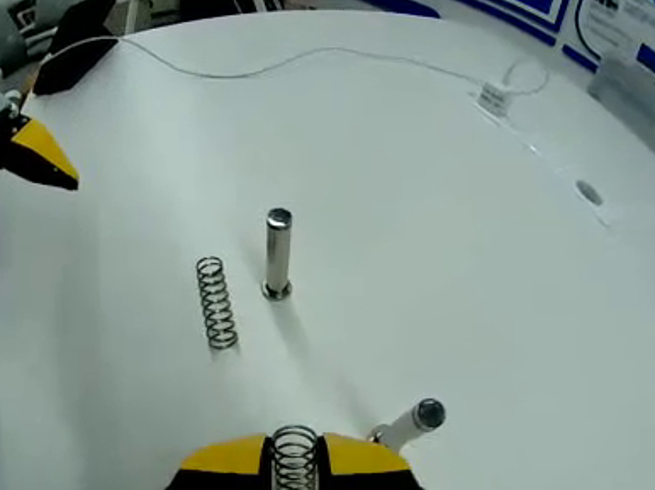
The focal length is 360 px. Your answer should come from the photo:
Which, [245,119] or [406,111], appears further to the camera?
[406,111]

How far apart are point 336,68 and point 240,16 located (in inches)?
14.05

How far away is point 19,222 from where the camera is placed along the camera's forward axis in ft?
0.678

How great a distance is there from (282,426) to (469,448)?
0.317 feet

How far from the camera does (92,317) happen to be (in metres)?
0.170

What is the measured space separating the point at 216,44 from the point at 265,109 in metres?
0.247

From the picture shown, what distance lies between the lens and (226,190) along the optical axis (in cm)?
25.1

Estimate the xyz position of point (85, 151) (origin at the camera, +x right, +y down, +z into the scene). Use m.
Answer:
(-0.222, -0.092, 0.271)

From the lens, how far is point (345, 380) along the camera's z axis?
170 millimetres

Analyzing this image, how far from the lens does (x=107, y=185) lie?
24.3cm

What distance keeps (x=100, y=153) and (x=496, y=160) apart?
1.258 ft

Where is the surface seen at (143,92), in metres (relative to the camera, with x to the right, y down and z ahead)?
(-0.210, -0.184, 0.353)

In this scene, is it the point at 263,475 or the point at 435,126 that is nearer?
the point at 263,475

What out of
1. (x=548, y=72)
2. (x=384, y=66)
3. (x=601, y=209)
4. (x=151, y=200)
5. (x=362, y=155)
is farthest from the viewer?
(x=548, y=72)

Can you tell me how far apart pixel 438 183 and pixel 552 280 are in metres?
0.123

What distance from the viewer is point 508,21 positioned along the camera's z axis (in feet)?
5.904

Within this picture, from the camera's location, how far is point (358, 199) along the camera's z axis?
26.2cm

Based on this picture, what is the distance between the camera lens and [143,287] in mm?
189

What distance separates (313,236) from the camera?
0.758 feet

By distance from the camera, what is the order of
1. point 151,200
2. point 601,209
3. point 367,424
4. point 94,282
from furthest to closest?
point 601,209
point 151,200
point 94,282
point 367,424

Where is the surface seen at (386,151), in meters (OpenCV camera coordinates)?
(0.053, -0.083, 0.310)

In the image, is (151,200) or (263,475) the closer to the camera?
(263,475)

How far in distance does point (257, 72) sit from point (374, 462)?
427 millimetres
